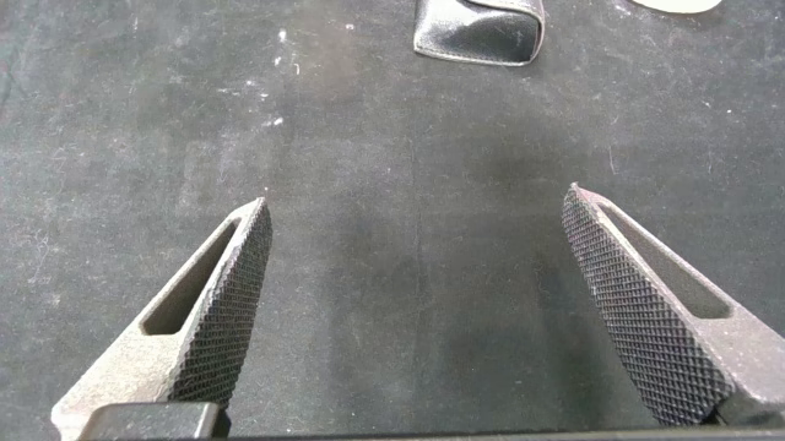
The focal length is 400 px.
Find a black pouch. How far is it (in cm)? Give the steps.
Pixel: (480, 30)
Edges: (413, 33), (543, 33)
Apparent size = 543 − 413 = 130 px
Actual size ≈ 7.9 cm
Distance = focal length × actual size ÷ apparent size = 400 × 7.9 ÷ 130 = 24.3 cm
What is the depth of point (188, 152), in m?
0.22
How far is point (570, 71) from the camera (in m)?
0.23
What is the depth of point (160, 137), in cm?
22.1
